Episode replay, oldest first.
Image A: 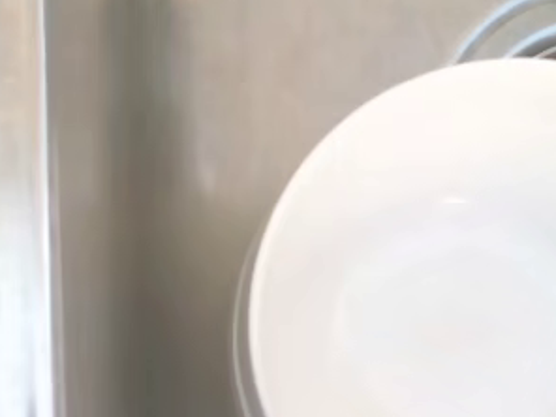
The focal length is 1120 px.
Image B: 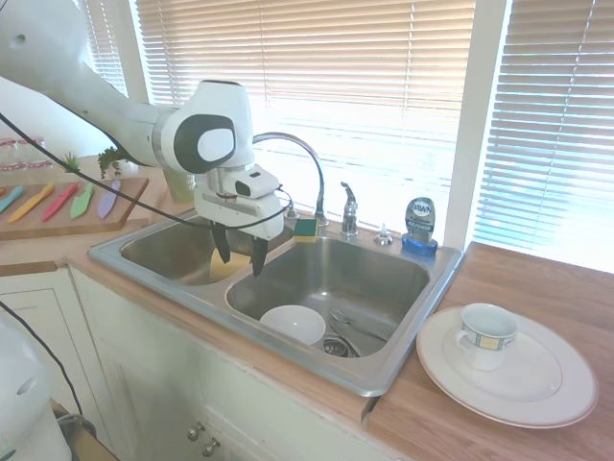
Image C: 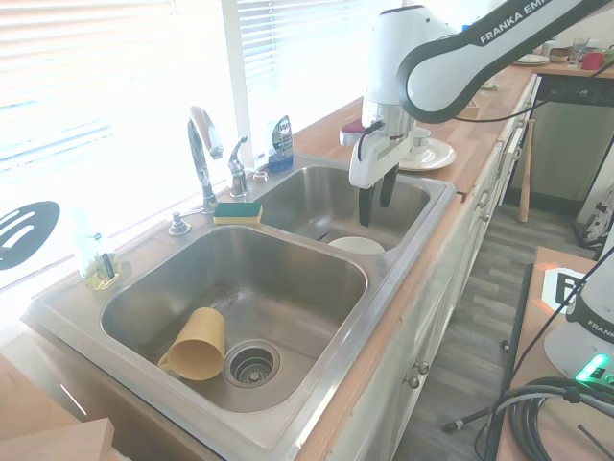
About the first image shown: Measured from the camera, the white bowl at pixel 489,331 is 34.4 centimeters away.
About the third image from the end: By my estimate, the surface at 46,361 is 22.2 centimeters from the camera.
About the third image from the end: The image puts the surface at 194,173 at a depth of 42.7 centimeters.
